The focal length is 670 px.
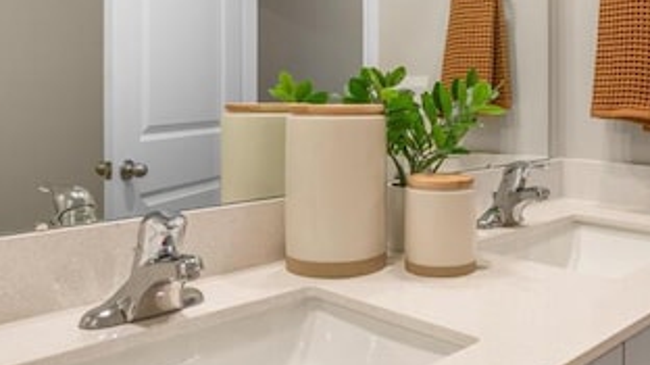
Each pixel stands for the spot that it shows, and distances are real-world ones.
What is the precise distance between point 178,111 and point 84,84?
0.14 meters

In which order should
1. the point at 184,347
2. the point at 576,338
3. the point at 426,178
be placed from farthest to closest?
the point at 426,178, the point at 184,347, the point at 576,338

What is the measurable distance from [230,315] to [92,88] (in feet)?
1.06

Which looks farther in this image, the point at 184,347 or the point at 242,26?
the point at 242,26

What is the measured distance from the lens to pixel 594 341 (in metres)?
0.66

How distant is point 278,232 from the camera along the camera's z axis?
1.03 meters

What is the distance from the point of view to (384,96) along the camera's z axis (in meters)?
1.06

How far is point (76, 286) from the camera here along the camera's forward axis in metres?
0.85

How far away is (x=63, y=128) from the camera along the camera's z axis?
2.78 ft

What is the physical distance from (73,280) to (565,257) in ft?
2.99

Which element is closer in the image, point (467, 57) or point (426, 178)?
point (426, 178)

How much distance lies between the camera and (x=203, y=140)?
3.27 feet

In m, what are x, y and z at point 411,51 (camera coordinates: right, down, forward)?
(0.17, -0.26, 1.28)

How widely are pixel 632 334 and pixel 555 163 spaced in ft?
2.73

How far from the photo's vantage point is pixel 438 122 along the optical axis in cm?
110

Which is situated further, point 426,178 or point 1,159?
point 426,178

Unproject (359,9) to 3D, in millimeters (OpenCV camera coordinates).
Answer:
(63, -308, 1164)

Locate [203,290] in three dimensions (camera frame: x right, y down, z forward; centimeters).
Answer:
(-15, 13, 90)

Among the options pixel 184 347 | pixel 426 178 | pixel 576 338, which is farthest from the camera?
pixel 426 178

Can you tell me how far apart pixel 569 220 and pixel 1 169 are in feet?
3.28

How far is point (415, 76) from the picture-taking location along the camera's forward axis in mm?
1302

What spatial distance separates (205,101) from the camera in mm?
989

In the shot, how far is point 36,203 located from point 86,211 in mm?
57
